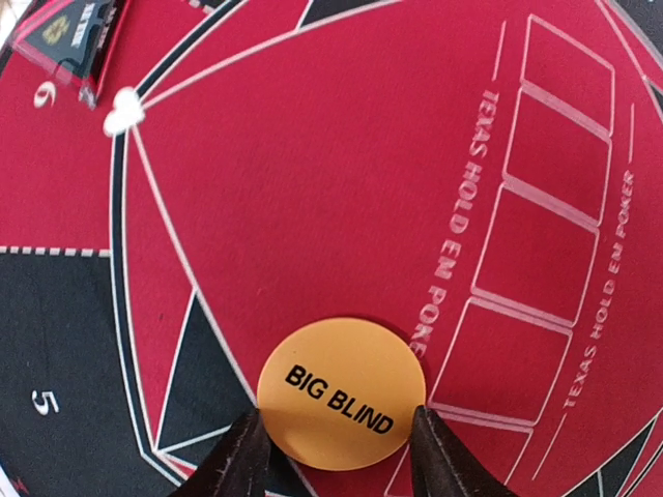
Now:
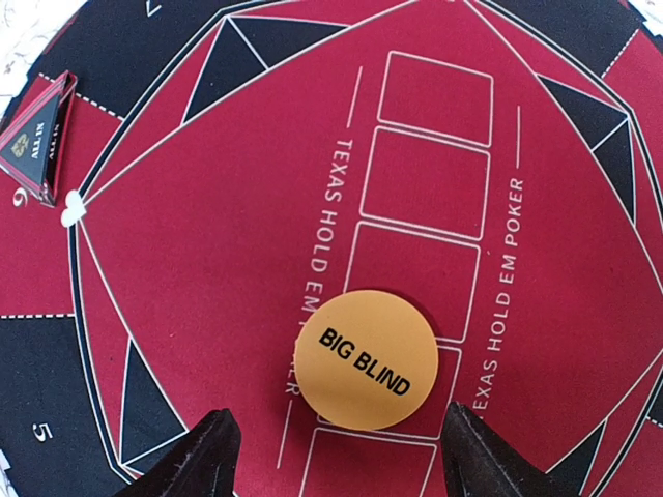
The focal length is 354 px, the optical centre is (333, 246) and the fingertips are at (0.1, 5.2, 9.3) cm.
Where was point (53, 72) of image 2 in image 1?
out of view
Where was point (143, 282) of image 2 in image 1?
[225, 216]
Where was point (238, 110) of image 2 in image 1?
[374, 28]
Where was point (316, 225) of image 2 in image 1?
[459, 177]
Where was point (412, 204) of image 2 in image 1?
[549, 175]
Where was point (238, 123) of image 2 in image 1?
[373, 43]
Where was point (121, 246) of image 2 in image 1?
[195, 166]
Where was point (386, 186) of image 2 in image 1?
[528, 151]
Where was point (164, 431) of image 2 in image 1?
[228, 413]
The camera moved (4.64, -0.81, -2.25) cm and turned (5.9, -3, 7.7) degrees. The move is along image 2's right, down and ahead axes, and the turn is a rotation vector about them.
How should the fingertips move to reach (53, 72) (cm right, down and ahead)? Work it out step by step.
Same point in image 1: out of view, so can't triangulate
Estimated depth ≈ 13.6 cm
Right of the camera ≈ -15.5 cm
Down from the camera ≈ -9.6 cm
From the fingertips = (right, down, depth) - fingertips = (-15.5, -9.6, 13.6) - (0.1, 5.2, 9.3) = (-15.6, -14.8, 4.3) cm
Is that point where the fingertips would close? no
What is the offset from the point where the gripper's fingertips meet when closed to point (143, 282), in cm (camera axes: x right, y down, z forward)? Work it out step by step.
Same point in image 1: (225, 216)
Lens distortion: too large to triangulate
Estimated depth ≈ 12.1 cm
Right of the camera ≈ -7.2 cm
Down from the camera ≈ 1.4 cm
From the fingertips = (right, down, depth) - fingertips = (-7.2, 1.4, 12.1) - (0.1, 5.2, 9.3) = (-7.3, -3.8, 2.8) cm
Is that point where the fingertips would close? no
